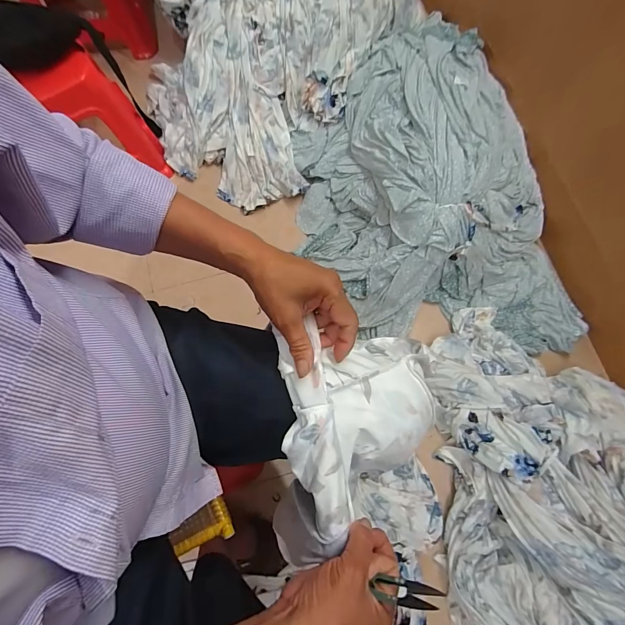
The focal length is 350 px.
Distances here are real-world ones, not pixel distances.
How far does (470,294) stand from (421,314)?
127 mm

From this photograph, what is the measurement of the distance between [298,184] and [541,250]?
25.48 inches

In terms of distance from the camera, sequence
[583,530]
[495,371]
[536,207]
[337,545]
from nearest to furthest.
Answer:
1. [337,545]
2. [583,530]
3. [495,371]
4. [536,207]

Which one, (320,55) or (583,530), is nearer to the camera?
(583,530)

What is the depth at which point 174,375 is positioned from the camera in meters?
0.39

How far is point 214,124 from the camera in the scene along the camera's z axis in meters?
0.95

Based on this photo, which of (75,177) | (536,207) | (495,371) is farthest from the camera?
(536,207)

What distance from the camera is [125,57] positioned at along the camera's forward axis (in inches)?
43.46

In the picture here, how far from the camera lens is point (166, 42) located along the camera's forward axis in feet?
3.69

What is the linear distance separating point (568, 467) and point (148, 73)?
148.9cm

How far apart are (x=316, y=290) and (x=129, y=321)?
0.665 feet

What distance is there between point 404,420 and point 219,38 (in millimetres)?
1044

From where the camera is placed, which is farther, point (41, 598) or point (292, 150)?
point (292, 150)

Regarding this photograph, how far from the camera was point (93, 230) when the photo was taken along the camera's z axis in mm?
317

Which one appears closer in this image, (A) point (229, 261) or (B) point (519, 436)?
(A) point (229, 261)

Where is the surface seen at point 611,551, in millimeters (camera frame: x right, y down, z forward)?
(494, 394, 585)

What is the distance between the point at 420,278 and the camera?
80.8 centimetres

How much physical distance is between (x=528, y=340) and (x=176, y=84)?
3.912 feet

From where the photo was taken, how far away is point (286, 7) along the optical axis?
857 millimetres

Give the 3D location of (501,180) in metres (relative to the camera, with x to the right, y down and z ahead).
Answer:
(0.429, -0.298, 0.802)

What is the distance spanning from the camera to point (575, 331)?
2.860 feet

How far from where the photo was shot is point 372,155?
85.8 cm

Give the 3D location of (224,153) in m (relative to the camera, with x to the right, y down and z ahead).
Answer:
(-0.244, -0.442, 0.975)
